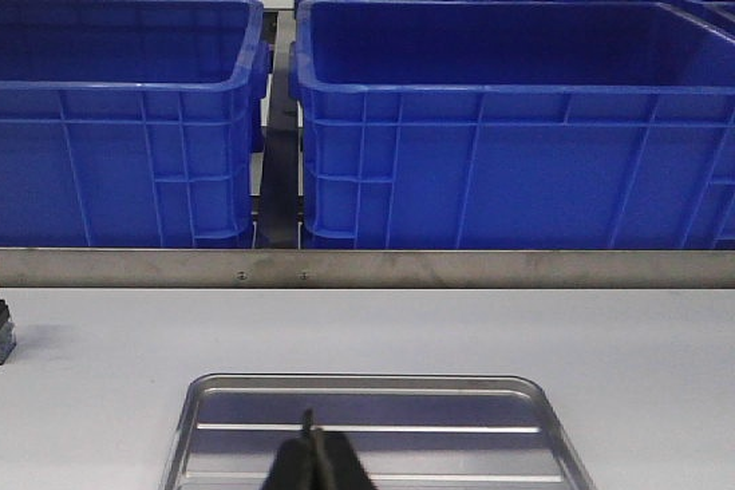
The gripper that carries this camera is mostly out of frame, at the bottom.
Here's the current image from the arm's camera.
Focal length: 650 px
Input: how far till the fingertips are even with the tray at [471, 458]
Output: roughly 0.231 meters
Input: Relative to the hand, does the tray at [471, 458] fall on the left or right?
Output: right
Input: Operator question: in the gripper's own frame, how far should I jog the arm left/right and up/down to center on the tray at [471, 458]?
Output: right: 0.097 meters, down: 0.148 meters
